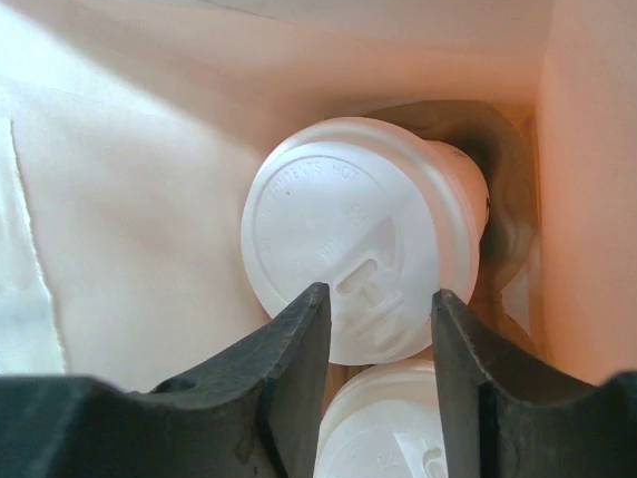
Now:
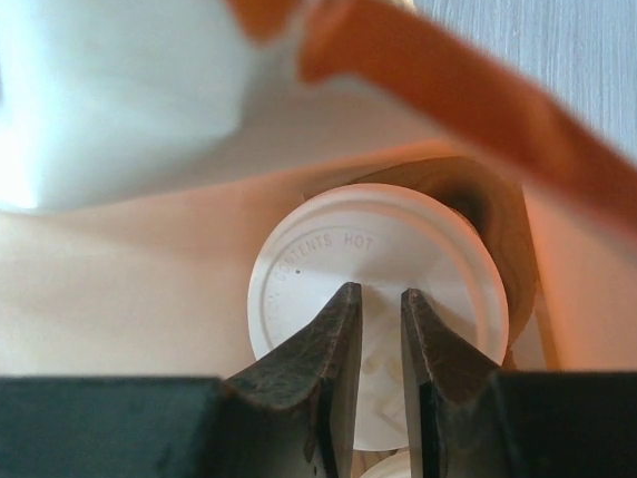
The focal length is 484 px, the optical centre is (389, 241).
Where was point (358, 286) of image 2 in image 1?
moved
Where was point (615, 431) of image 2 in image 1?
on the gripper
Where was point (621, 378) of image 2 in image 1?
on the gripper
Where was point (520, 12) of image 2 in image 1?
out of view
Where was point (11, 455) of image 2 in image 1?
on the gripper
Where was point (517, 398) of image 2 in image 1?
on the gripper
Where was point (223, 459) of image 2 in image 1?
on the gripper
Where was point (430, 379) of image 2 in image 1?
on the gripper
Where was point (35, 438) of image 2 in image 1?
on the gripper
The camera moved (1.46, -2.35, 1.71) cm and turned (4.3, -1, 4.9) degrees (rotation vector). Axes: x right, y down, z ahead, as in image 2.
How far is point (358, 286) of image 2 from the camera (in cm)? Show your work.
Same point in image 1: it moved, so can't triangulate
Depth by eye ≈ 14.6 cm
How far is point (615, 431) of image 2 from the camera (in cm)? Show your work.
Same point in image 1: it moves with the camera, so can't triangulate
Depth by eye ≈ 3.2 cm
